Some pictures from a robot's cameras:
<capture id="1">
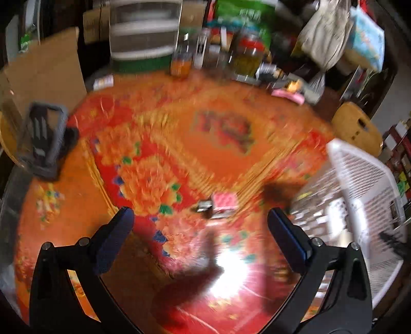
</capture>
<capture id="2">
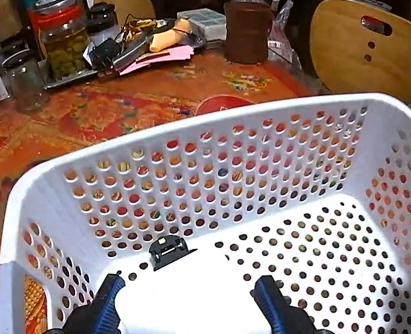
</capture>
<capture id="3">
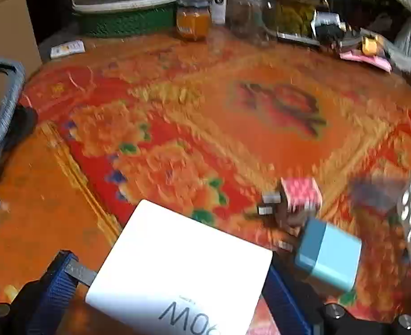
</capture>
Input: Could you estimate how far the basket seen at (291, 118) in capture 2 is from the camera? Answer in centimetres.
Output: 20.0
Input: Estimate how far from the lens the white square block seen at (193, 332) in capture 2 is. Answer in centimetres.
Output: 8.4
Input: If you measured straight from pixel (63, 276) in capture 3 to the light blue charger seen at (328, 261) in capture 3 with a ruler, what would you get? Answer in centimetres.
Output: 15.1
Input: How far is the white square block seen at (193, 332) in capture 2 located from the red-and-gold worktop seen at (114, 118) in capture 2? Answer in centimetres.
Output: 38.3
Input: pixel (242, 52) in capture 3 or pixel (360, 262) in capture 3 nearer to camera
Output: pixel (360, 262) in capture 3
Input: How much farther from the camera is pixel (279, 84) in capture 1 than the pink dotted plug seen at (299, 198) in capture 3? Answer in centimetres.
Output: 26.3
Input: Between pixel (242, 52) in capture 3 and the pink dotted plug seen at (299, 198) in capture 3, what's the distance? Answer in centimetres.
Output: 35.2
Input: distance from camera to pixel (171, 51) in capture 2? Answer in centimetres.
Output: 53.0
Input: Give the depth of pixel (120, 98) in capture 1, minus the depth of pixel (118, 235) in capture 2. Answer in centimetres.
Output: 11.9
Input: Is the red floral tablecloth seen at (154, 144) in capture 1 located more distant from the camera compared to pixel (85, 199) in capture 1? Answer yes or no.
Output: Yes
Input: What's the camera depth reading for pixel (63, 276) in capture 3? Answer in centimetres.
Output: 8.7
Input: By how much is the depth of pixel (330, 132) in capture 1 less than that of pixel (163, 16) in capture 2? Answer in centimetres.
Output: 54.8
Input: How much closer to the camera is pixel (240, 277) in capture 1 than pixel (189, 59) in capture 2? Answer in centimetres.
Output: 39.4
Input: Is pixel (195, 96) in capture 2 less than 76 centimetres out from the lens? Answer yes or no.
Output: Yes
